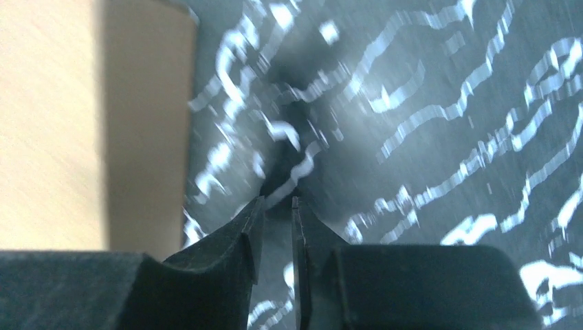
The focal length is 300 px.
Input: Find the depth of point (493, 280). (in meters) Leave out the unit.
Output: 0.031
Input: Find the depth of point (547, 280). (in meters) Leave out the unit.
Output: 0.160
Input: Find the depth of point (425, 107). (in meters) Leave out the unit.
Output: 0.135
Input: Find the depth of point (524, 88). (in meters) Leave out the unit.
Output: 0.130
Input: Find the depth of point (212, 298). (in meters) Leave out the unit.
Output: 0.062
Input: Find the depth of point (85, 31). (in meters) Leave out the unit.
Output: 0.132
